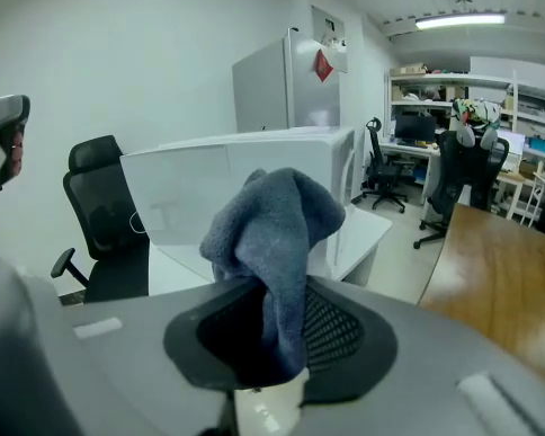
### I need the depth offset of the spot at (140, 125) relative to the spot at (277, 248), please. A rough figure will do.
~30 in

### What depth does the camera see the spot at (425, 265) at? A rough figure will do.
~44 in

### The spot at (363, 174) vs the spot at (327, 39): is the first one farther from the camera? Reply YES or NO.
YES

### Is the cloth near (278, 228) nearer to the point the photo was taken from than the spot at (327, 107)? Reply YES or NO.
YES

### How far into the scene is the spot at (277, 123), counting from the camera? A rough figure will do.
~32 in

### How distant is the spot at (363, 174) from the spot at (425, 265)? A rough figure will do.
~61 in

